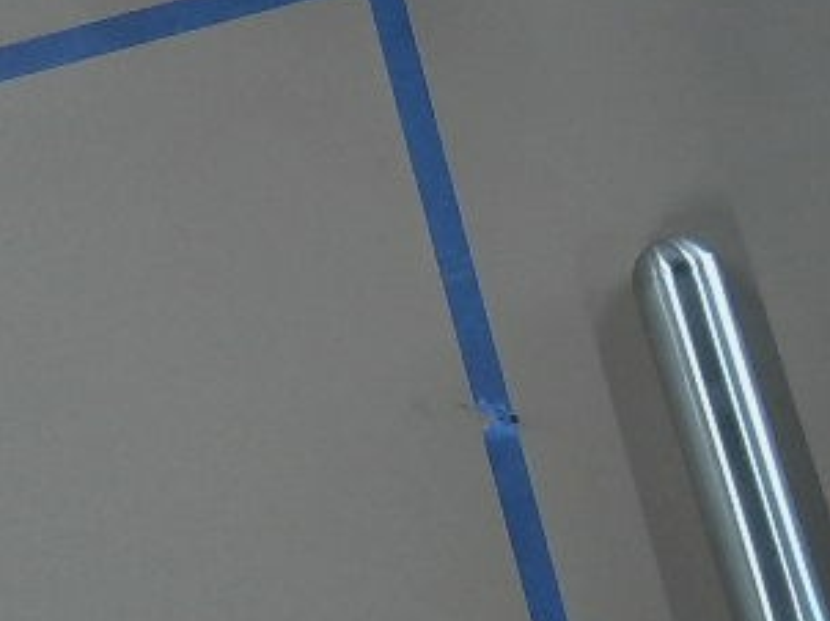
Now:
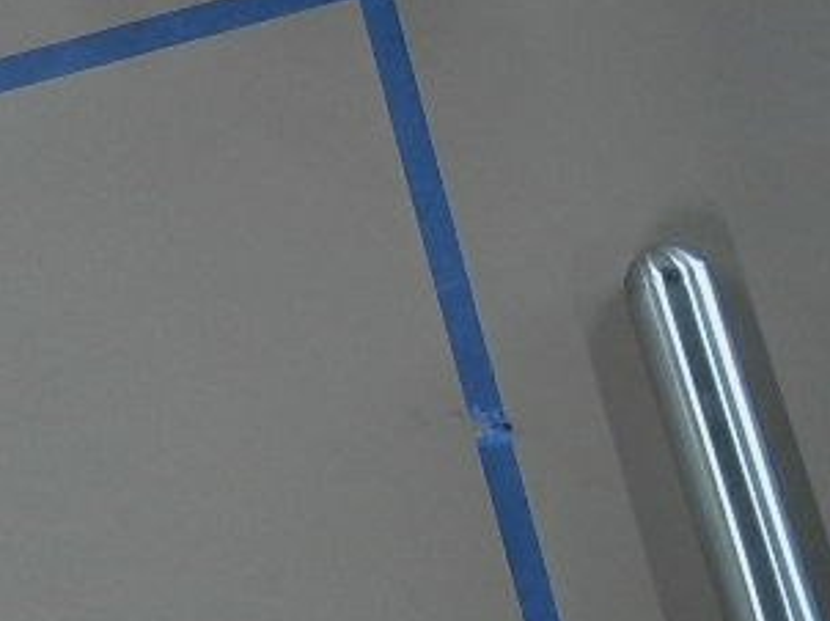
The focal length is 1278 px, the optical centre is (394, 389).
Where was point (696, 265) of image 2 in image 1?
[705, 257]
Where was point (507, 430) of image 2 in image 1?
[513, 422]
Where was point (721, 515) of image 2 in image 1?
[729, 508]
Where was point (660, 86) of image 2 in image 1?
[669, 77]
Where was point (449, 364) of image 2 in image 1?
[455, 356]
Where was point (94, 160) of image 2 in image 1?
[99, 149]
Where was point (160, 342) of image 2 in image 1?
[165, 332]
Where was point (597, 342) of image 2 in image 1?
[605, 334]
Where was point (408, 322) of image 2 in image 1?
[414, 314]
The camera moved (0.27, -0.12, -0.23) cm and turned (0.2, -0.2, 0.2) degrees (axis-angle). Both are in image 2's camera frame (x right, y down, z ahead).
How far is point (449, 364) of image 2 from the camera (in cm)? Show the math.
In image 1: (455, 356)
Lens distortion: small
With the camera's turn undone = (455, 356) rotated by (-0.2, 0.2, -0.2) degrees = (459, 360)
Parallax in x = 459 − 449 = 10 px
Pixels from centre = 459 − 394 = 65 px
Depth = (focal length × move right − pixels from centre × move ahead) / parallax = (1278 × 0.27 − 65 × (-0.23)) / 10 = (345.06 − (-14.95)) / 10 = 360.01 / 10 = 36.0 cm
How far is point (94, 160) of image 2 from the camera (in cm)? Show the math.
In image 1: (99, 149)
Lens distortion: small
With the camera's turn undone = (99, 149) rotated by (-0.2, 0.2, -0.2) degrees = (103, 155)
Parallax in x = 103 − 94 = 9 px, too small to triangulate
Depth ≈ 37.2 cm
